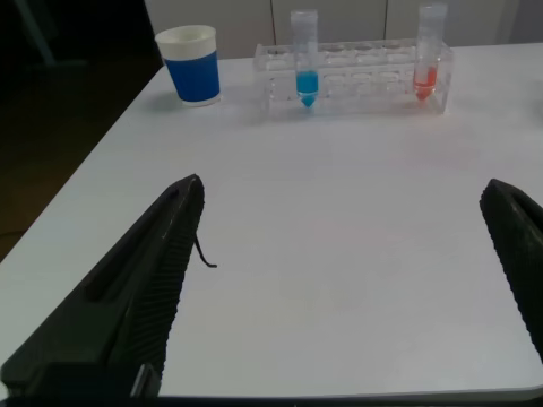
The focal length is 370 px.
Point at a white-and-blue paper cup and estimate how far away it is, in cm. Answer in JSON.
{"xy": [187, 43], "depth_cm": 45.2}
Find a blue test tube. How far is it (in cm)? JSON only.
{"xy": [303, 16], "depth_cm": 41.3}
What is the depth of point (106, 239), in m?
0.323
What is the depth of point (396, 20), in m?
1.261
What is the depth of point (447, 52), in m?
0.440
